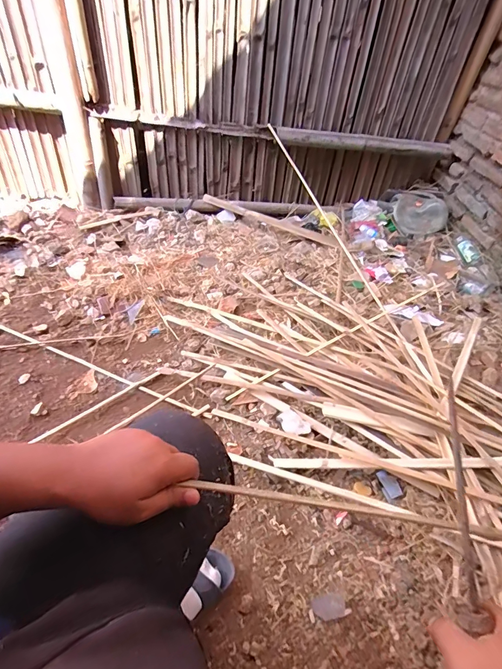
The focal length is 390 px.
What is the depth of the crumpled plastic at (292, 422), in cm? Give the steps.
Edges: (279, 413), (307, 434)
Physical span ~ 8.5 cm
Span in the image = sqrt((307 - 279)**2 + (434 - 413)**2) = 35 px
Distance from the camera = focal length * physical span / span in the image = 390 * 8.5 / 35 = 94.7 cm
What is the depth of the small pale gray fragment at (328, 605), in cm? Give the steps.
Edges: (311, 607), (346, 607)
Physical span ~ 6.4 cm
Span in the image = 346 - 311 = 35 px
Distance from the camera = focal length * physical span / span in the image = 390 * 6.4 / 35 = 71.3 cm
